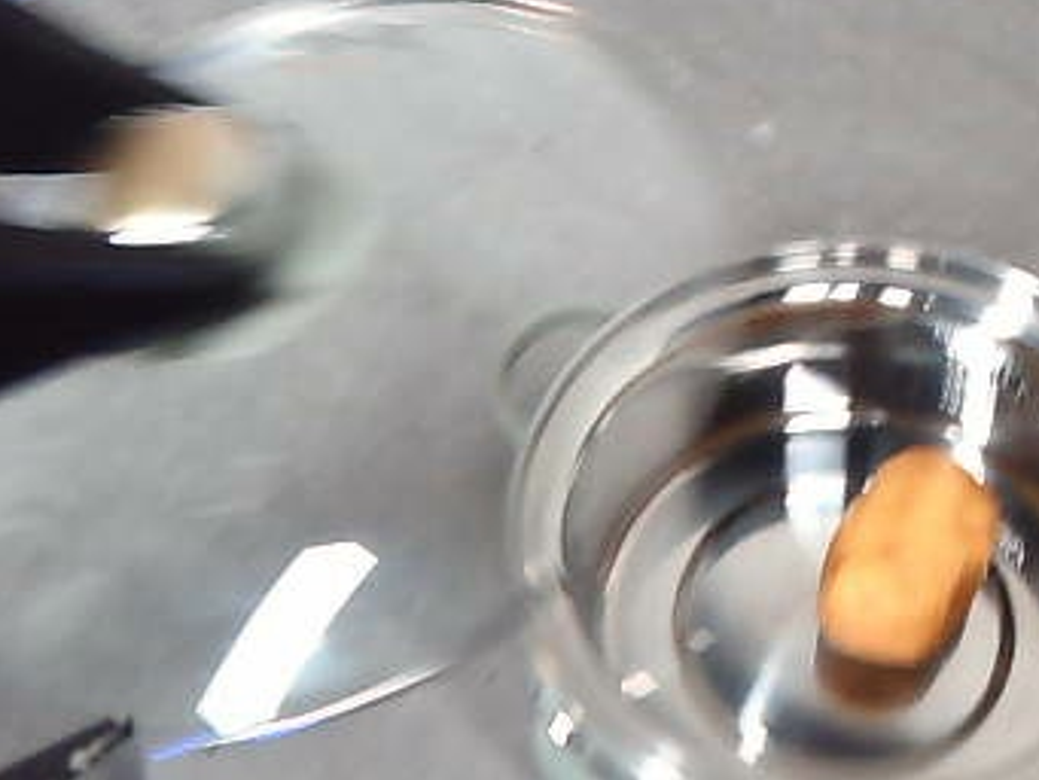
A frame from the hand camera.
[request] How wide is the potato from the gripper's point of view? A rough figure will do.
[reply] The potato has a width of 55 millimeters.
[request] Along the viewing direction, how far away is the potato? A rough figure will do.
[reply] Measured from the camera, the potato is 492 millimeters away.
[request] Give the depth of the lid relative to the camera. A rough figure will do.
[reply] Relative to the camera, the lid sits at a depth of 696 millimeters.
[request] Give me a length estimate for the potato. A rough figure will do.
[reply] At full length, the potato measures close to 83 millimeters.
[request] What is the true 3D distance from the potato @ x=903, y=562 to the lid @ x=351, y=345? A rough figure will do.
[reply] The vector from the potato to the lid has a length of 331 millimeters.
